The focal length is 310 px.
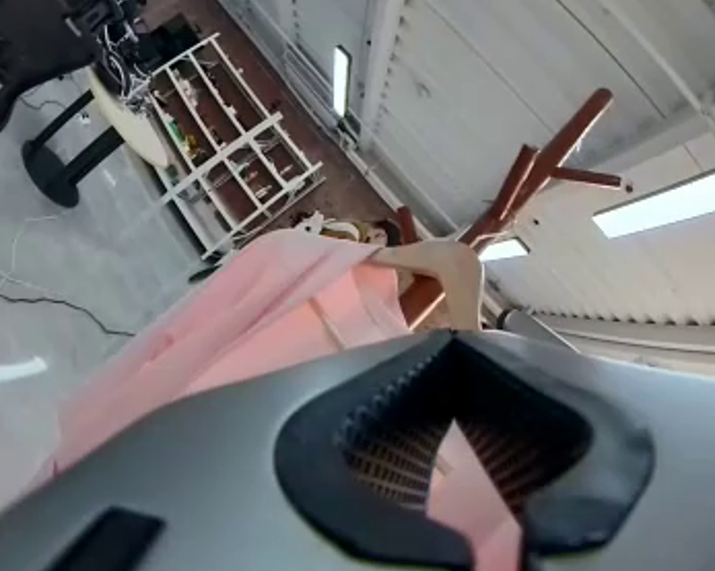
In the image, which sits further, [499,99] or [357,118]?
[357,118]

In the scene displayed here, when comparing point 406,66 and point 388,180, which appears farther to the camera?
point 388,180

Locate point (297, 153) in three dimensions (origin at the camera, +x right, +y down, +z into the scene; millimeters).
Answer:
(-869, -1710, 4052)

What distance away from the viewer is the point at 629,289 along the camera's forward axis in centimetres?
224.0

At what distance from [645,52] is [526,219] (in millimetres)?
2108

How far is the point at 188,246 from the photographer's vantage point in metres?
3.996

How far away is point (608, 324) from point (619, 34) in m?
3.159

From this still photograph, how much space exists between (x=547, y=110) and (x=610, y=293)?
2113 mm

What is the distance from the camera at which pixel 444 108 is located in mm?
2426

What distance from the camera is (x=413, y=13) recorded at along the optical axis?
5.824ft

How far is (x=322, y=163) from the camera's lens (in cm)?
431.8

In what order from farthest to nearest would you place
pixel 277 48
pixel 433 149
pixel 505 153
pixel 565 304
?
pixel 277 48 → pixel 565 304 → pixel 433 149 → pixel 505 153

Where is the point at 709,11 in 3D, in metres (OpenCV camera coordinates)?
(1.320, -0.982, 0.374)

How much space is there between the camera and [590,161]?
1.517 metres

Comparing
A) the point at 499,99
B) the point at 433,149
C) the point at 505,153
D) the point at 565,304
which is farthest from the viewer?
the point at 565,304

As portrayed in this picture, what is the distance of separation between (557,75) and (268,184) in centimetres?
364.6

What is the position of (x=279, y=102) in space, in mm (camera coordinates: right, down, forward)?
(-1291, -2577, 4179)

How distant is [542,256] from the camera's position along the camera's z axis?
306.2cm

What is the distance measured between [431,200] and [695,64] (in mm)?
3668

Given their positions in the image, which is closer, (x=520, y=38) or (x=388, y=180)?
(x=520, y=38)

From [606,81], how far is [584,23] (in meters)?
0.349

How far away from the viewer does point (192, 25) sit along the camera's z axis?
3.887 m

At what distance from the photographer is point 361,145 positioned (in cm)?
419.4
